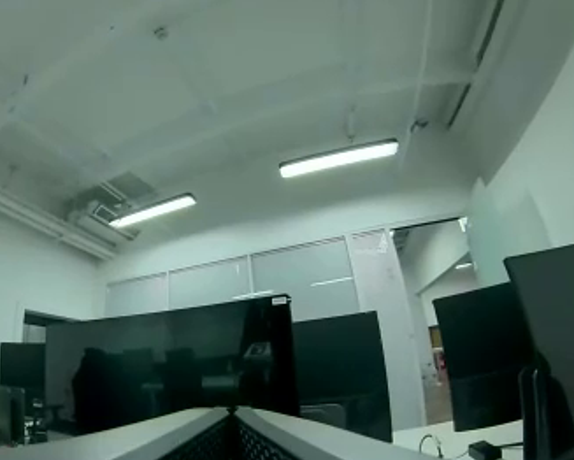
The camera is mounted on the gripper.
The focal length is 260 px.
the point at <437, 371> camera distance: 8.0 feet.
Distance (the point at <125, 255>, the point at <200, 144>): 6.5 feet.
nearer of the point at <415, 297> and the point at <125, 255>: The point at <415, 297>.
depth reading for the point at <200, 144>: 10.0 feet.
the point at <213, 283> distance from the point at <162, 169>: 5.4 feet.
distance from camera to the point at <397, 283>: 9.0 feet.
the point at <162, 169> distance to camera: 10.7 feet.
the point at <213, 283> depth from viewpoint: 10.0 feet.
